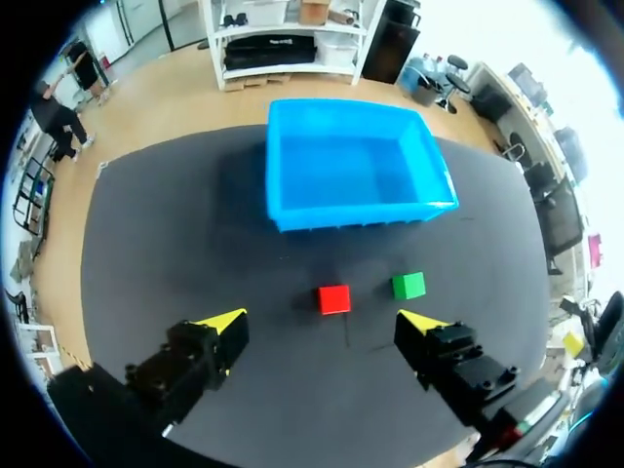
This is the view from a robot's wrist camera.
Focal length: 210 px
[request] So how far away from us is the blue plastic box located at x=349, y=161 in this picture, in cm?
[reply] The camera is 28.7 cm from the blue plastic box located at x=349, y=161.
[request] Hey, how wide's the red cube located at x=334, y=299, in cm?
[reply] About 3.1 cm, judging by the image.
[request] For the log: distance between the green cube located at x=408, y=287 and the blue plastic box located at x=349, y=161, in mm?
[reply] Around 193 mm.
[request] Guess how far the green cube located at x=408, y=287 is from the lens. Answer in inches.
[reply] About 8.8 in from the camera.
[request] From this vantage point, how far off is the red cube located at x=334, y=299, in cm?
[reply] It's about 21.0 cm away.
